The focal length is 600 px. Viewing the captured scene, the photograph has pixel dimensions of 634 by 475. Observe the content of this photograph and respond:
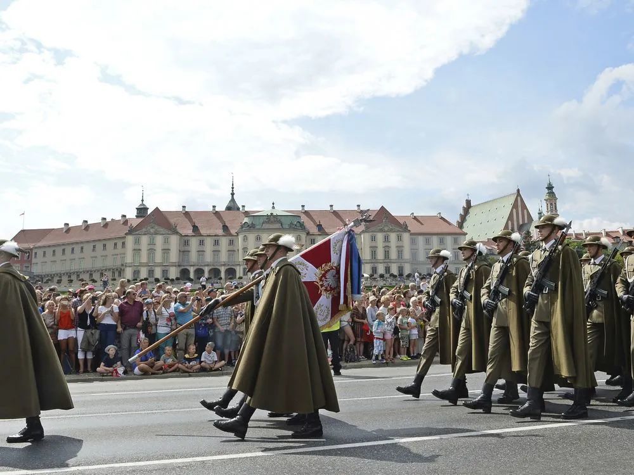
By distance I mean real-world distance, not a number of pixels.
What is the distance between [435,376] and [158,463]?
26.7 feet

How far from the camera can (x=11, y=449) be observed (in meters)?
6.18

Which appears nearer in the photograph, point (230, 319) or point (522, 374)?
point (522, 374)

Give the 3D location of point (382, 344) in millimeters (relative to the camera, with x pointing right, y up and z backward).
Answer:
(1788, -2911, -16328)

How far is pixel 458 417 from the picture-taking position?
24.8 feet

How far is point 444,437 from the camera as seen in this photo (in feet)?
20.8

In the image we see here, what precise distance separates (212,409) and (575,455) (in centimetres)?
448

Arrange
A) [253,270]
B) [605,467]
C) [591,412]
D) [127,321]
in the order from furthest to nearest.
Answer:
1. [127,321]
2. [253,270]
3. [591,412]
4. [605,467]

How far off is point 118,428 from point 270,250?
2827mm

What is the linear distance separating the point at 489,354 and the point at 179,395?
5.30 metres

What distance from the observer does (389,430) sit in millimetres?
6754

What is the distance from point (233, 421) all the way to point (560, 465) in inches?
126

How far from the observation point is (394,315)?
17.3m

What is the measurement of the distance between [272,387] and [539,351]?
3.51m

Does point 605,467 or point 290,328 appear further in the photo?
point 290,328

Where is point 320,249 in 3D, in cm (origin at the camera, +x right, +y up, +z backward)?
(7, -25, -1271)

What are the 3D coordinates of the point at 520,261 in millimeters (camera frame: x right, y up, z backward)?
(2880, -336, -8469)

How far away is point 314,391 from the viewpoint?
643 cm

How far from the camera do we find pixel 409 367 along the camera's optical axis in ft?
50.4

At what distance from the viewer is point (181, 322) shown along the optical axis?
15523mm

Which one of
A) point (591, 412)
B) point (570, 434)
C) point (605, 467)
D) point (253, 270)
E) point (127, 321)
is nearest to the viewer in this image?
point (605, 467)

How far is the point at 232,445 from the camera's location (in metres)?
6.12
